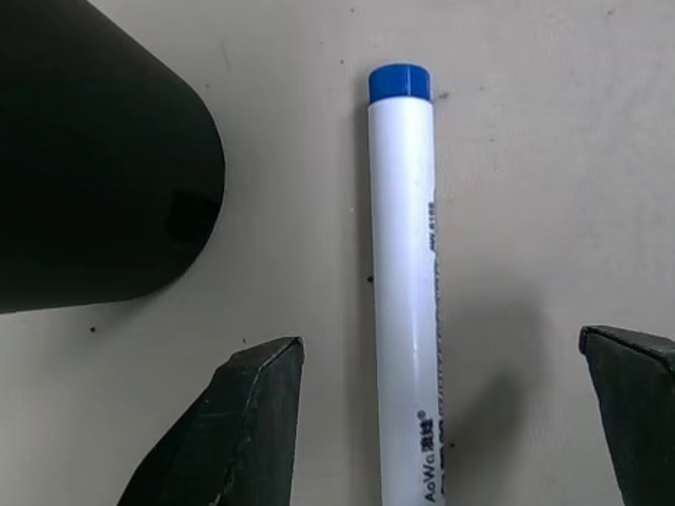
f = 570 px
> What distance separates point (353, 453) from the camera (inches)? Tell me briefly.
Point (353, 453) appears at a camera distance of 5 inches.
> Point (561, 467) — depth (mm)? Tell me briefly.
The estimated depth of point (561, 467) from the camera is 120 millimeters.
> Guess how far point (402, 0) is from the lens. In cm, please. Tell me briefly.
Point (402, 0) has a depth from the camera of 14 centimeters.
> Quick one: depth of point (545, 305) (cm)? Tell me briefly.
In camera coordinates, point (545, 305) has a depth of 12 centimeters.
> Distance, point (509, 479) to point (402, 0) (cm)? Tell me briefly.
As the crow flies, point (509, 479) to point (402, 0) is 11 centimeters.
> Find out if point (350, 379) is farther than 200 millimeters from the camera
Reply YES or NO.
NO
